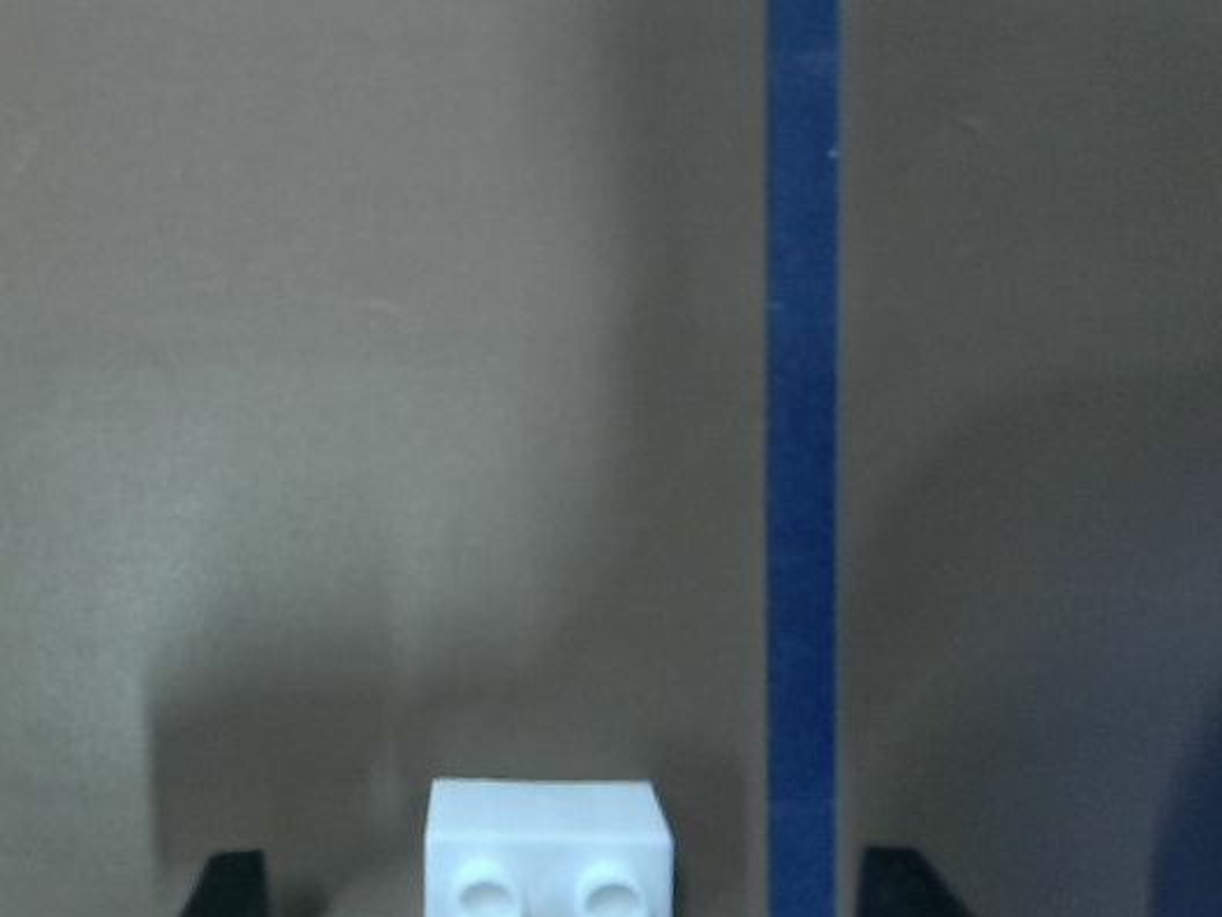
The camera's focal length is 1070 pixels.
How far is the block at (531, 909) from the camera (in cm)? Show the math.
Actual size ~ 3.2 cm
Edges: (426, 908), (669, 911)
Apparent size = sqrt((669 - 426)**2 + (911 - 908)**2) = 243 px
Distance from the camera = focal length * actual size / apparent size = 1070 * 3.2 / 243 = 14.1 cm
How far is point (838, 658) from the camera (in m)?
0.162
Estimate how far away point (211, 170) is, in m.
0.153
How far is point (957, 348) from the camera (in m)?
0.157
